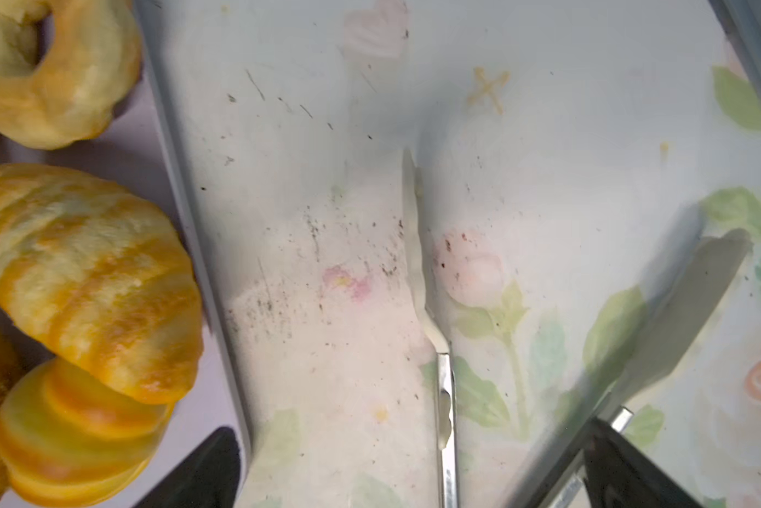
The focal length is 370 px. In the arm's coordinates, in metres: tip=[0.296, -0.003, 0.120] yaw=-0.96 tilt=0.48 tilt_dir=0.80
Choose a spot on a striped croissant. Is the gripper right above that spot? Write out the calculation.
Striped croissant: at (91, 280)
Spot straight below the gripper: (421, 331)
Gap right in the picture ≈ -0.134 m
Gap up in the picture ≈ 0.032 m
Picture right, in the arm's axes = (cos(yaw), sin(yaw)) = (cos(-0.96), sin(-0.96)) = (0.574, -0.819)
Picture up, in the arm's axes = (-sin(yaw), cos(yaw)) = (0.819, 0.574)
Move = gap right * picture right + gap up * picture up = -0.134 * (0.574, -0.819) + 0.032 * (0.819, 0.574) = (-0.051, 0.128) m
Target = tip + move = (0.296, -0.003) + (-0.051, 0.128) = (0.245, 0.125) m
Distance to move = sqrt((-0.051)^2 + 0.128^2) = 0.138 m
Lined up (within 0.02 m)? 0.138 >= 0.02, so no
